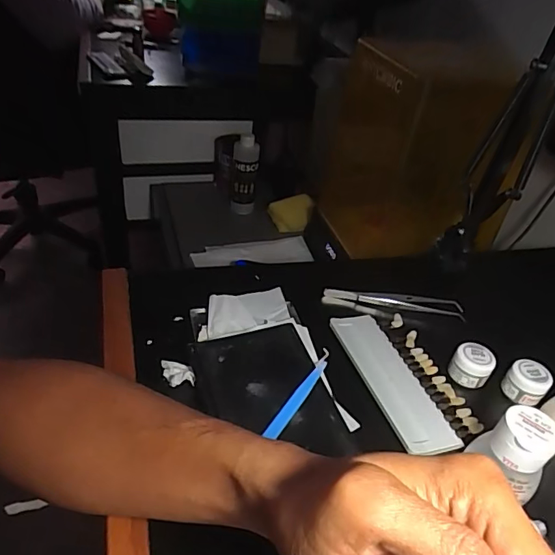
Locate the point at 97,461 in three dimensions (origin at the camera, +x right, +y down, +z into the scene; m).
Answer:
(-0.098, 0.100, 0.251)

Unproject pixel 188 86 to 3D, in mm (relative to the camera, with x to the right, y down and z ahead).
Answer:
(-191, -405, 1040)

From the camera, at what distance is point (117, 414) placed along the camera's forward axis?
25.8cm

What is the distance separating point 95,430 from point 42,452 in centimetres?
3.6

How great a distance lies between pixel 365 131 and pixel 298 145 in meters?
0.19

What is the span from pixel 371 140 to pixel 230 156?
322 millimetres

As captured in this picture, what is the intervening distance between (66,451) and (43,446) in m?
0.02

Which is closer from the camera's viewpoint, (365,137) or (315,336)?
(315,336)

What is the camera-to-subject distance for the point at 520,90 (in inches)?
16.57

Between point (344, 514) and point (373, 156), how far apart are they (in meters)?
1.07

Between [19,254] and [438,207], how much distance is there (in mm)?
1670

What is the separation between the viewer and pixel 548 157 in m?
0.74

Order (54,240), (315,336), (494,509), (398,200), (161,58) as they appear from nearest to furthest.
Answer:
(494,509)
(315,336)
(398,200)
(161,58)
(54,240)

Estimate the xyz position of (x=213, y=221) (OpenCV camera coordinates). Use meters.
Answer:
(-0.147, -0.128, 1.100)

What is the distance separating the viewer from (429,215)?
0.74 meters

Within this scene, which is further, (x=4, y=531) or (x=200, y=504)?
(x=4, y=531)

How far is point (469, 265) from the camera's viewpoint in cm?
57.0

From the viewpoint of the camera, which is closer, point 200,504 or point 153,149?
point 200,504

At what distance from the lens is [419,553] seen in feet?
0.47

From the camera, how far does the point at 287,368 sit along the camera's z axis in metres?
0.37

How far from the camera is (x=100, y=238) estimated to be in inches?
68.58

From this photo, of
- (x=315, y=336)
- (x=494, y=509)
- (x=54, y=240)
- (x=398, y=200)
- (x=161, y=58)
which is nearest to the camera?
(x=494, y=509)

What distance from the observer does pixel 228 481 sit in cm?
21.7
